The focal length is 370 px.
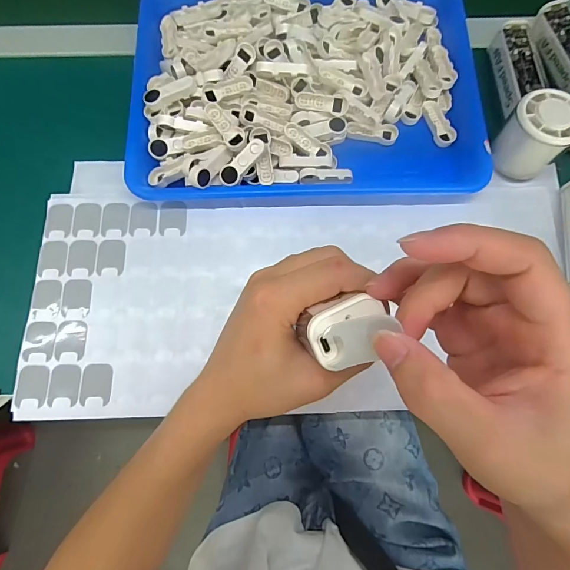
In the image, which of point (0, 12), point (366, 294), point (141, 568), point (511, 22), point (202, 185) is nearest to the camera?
point (366, 294)

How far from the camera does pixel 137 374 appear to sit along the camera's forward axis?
31.4cm

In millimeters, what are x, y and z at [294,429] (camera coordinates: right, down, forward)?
(10, 173, 448)

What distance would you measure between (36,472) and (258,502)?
90.1 centimetres

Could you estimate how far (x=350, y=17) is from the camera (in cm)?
36.9

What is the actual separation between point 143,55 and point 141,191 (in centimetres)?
14.8

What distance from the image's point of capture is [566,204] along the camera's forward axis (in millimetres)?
340

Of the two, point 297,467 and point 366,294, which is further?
point 297,467

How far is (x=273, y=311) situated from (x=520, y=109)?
292 mm

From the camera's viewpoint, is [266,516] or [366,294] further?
[266,516]

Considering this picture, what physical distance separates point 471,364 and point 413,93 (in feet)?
0.977

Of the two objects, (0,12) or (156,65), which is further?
(0,12)

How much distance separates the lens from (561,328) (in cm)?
13.3

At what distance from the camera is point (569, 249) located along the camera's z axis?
0.326 metres

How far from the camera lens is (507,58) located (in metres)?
0.351

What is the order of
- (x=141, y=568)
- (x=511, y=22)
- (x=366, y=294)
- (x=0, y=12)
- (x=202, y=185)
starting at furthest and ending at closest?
(x=0, y=12), (x=511, y=22), (x=202, y=185), (x=141, y=568), (x=366, y=294)

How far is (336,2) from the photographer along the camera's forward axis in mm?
379

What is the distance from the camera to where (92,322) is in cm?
32.3

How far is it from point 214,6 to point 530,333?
0.418 metres

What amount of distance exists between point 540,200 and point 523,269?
27.6cm

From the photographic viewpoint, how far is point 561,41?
1.162ft

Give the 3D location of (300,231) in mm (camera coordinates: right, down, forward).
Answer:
(14, -50, 340)

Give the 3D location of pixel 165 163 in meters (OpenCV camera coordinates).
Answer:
(-0.112, -0.114, 0.342)
